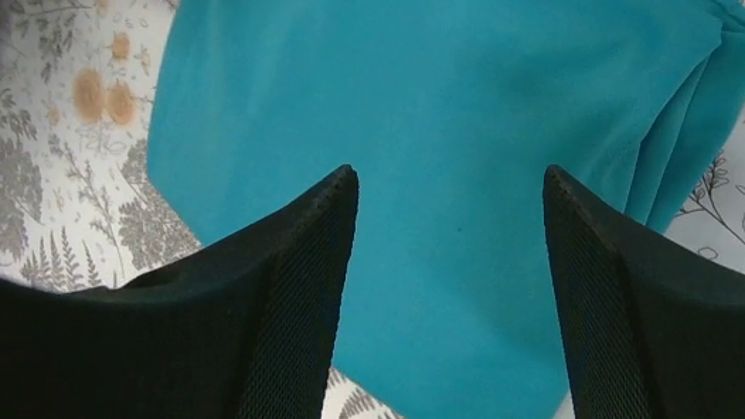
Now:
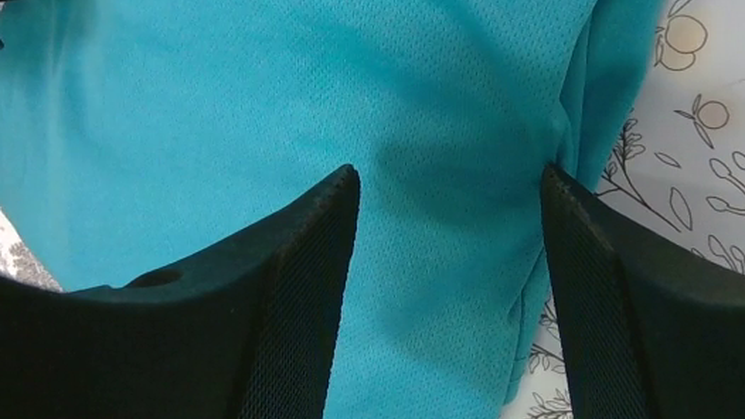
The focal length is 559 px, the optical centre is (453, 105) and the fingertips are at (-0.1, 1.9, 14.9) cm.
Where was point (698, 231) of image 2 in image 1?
out of view
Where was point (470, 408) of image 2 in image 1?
[548, 379]
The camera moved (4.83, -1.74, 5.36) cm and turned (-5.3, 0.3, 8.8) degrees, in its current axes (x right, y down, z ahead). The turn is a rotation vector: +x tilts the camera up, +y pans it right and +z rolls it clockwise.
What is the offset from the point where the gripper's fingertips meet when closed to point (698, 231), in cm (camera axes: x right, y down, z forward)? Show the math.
In image 1: out of view, so can't triangulate
Depth by eye ≈ 14.0 cm
Right of the camera = (x − centre x) × depth ÷ focal length = (698 − 453) × 14.0 ÷ 559 = 6.1 cm
Down from the camera = (y − centre y) × depth ÷ focal length = (231 − 105) × 14.0 ÷ 559 = 3.2 cm
Offset = (right, down, depth) − fingertips = (6.1, 3.2, 14.0) − (-0.1, 1.9, 14.9) = (6.2, 1.3, -0.9) cm
Would closing now pinch that exact spot? no
